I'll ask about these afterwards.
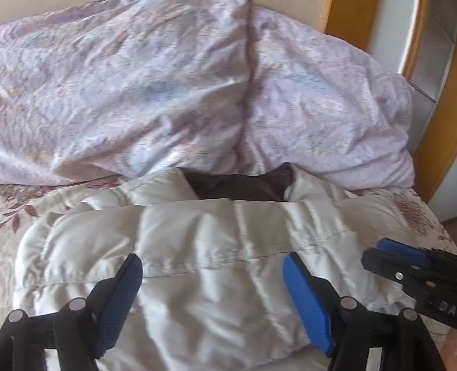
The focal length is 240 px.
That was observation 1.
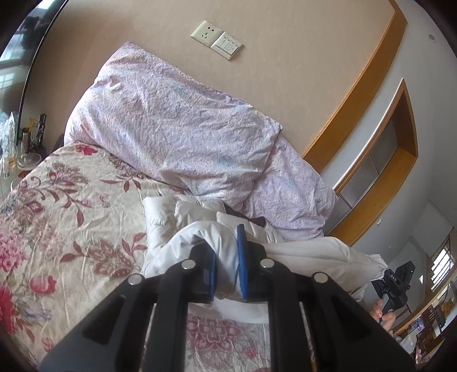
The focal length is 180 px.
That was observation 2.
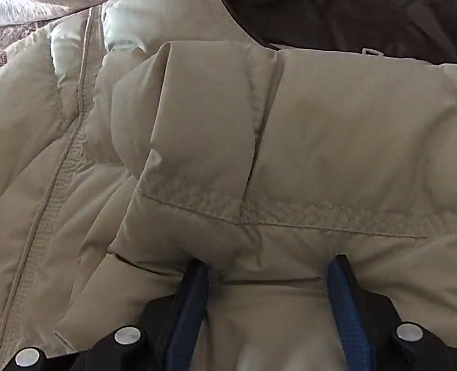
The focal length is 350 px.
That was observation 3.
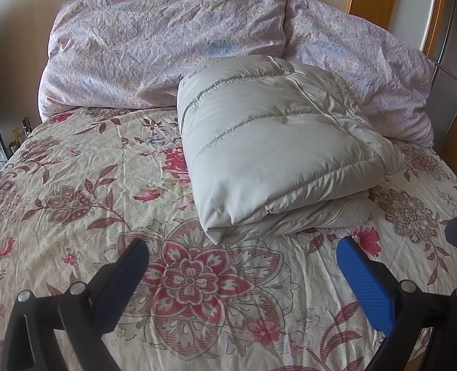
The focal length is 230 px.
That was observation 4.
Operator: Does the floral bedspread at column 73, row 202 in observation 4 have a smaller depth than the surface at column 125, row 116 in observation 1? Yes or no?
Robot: Yes
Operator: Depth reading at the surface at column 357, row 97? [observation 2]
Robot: 615 millimeters
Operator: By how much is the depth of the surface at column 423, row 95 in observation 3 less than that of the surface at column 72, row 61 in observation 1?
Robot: 150 millimeters
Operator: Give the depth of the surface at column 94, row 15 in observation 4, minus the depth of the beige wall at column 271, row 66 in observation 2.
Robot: -167 millimeters
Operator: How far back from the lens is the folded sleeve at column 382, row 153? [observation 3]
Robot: 111 millimeters
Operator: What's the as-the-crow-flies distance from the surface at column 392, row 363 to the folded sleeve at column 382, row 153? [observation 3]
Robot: 72 millimeters
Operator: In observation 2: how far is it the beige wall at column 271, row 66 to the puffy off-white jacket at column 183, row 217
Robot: 606 millimeters
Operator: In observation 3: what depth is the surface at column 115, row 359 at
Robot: 70 millimeters
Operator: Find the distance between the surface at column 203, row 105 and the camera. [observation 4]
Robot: 273 millimeters
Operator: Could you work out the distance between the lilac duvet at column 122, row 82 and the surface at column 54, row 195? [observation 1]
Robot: 204 millimeters
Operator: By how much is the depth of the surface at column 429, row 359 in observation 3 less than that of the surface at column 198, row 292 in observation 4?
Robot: 141 millimeters
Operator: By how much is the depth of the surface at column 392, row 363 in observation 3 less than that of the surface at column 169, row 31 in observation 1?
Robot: 231 millimeters
